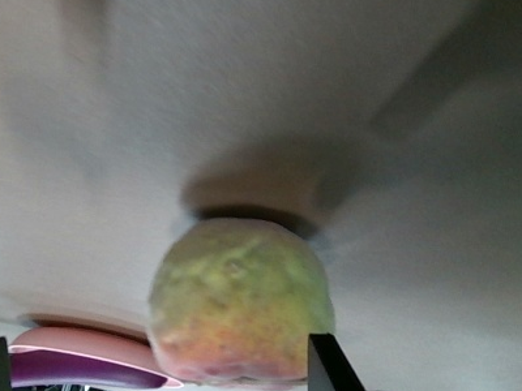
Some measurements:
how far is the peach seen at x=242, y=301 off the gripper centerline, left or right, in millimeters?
right: 28 millimeters
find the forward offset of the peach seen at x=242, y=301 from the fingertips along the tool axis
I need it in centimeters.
1.0 centimeters
